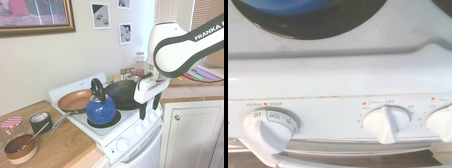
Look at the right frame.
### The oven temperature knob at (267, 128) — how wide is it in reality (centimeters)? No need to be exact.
5 cm

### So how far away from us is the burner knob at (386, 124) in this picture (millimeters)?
283 mm

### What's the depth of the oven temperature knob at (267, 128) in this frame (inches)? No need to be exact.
12 in

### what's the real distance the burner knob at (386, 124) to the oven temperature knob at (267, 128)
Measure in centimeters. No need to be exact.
13 cm

